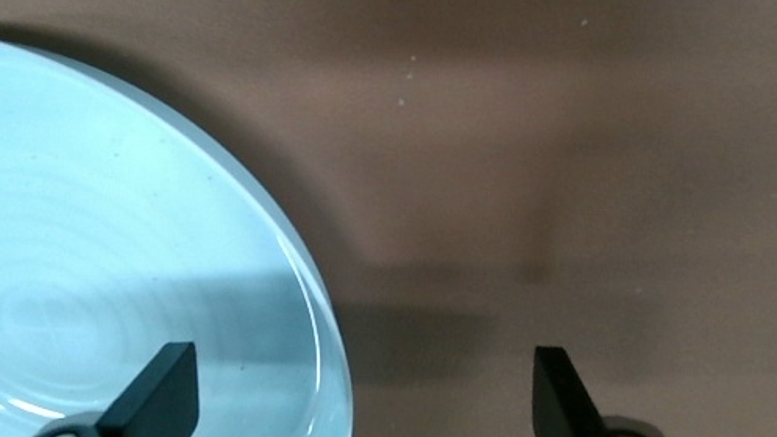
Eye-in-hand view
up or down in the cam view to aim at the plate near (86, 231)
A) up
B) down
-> A)
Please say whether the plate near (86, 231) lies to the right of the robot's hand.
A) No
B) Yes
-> A)
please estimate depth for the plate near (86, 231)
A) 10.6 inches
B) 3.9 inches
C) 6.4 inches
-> C)
